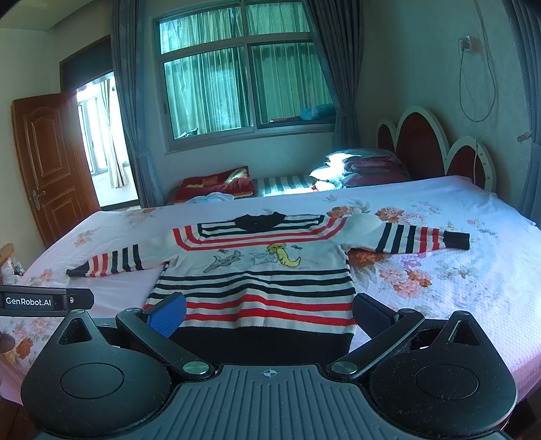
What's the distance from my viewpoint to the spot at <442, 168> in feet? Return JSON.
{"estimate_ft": 4.0}
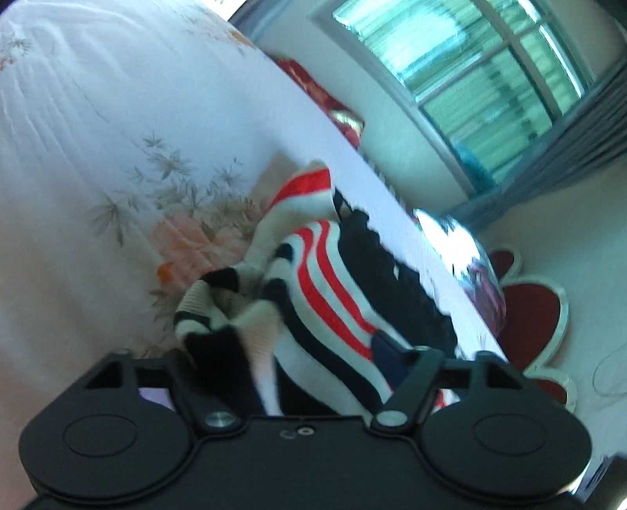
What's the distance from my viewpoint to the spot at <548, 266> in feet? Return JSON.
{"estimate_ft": 4.4}
